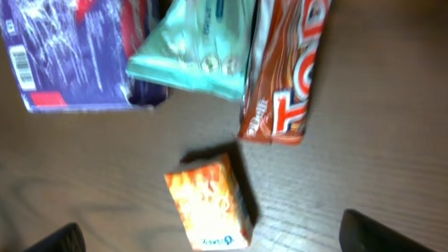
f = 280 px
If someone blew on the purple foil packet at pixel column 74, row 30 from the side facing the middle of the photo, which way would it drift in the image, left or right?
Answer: left
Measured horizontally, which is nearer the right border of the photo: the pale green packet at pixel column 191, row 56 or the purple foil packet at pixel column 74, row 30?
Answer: the pale green packet
